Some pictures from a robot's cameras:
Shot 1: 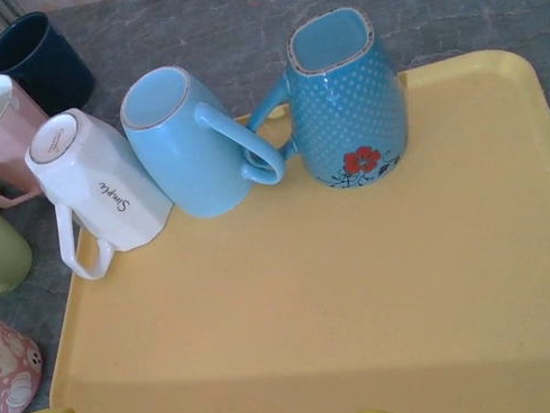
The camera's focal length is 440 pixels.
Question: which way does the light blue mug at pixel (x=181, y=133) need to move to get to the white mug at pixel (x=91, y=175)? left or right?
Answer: Left

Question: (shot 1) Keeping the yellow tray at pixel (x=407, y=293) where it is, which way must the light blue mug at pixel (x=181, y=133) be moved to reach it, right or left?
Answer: Right

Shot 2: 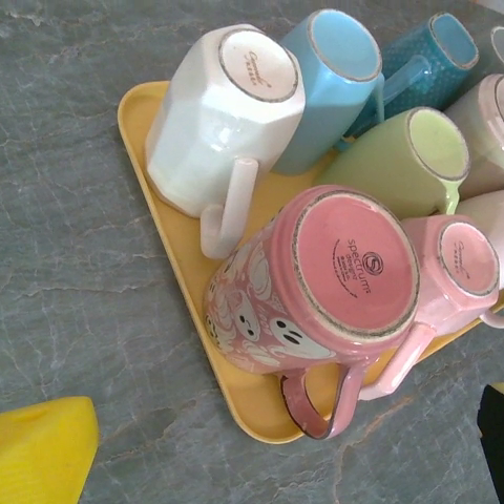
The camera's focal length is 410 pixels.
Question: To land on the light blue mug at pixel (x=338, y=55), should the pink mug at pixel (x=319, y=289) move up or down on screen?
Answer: Up

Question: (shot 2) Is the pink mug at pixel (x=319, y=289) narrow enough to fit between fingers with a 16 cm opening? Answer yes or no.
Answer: Yes

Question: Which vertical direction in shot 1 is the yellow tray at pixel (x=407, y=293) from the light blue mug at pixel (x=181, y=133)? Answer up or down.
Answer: Down

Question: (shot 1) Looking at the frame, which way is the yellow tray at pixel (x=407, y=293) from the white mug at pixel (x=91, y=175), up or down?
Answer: Down

